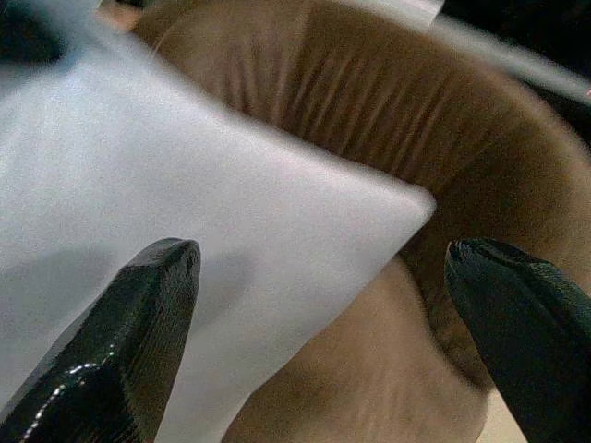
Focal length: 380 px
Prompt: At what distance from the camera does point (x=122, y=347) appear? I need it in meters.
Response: The camera sees point (x=122, y=347) at a depth of 0.060 meters.

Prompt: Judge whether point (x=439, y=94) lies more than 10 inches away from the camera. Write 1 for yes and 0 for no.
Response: 1

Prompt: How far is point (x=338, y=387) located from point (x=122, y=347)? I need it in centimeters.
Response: The vector from point (x=338, y=387) to point (x=122, y=347) has a length of 46.4 centimeters.

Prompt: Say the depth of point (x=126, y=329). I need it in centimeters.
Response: Point (x=126, y=329) appears at a camera distance of 6.3 centimeters.

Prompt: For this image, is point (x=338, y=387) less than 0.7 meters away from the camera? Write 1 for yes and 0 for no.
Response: 1

